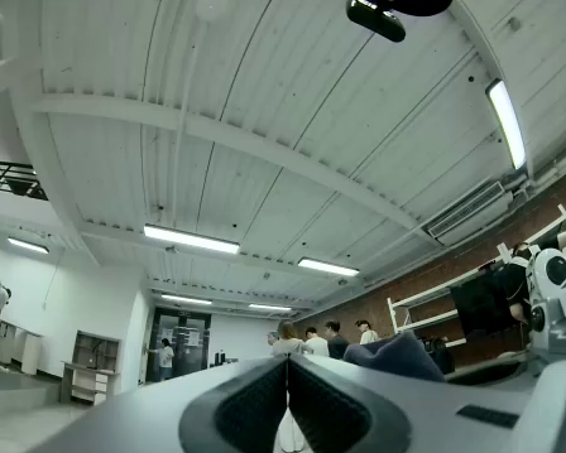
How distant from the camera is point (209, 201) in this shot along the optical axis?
2268mm

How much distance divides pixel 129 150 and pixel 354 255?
3679 millimetres

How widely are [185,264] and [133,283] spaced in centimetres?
117.8

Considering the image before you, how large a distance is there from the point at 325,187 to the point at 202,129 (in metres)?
1.404

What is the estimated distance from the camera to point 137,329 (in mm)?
3001

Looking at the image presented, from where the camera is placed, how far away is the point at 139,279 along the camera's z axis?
10.519 feet

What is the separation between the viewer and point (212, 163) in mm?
1885

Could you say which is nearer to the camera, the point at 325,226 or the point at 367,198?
the point at 367,198

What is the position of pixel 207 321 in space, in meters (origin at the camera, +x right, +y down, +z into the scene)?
(-2.214, 2.704, 4.840)

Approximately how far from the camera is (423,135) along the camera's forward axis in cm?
164.0

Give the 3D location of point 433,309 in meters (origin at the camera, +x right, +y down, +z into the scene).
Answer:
(2.658, 1.352, 2.579)

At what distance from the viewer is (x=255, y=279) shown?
4120mm

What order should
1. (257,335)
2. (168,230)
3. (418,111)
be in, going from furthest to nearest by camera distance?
(257,335) > (168,230) > (418,111)

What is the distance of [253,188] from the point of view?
7.131 feet

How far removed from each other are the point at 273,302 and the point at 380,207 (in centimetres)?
398.7

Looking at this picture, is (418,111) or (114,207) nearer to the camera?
(418,111)

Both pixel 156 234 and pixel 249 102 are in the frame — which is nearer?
pixel 249 102

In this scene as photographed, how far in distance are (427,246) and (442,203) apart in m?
1.246

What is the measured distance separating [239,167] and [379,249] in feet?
9.123

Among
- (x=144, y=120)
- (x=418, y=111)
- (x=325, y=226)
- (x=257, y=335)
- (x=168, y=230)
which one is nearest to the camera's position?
(x=144, y=120)

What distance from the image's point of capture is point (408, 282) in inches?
127.55

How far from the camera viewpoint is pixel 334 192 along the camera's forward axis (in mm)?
2254

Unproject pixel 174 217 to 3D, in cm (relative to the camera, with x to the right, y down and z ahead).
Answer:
(-130.6, -13.9, 214.5)
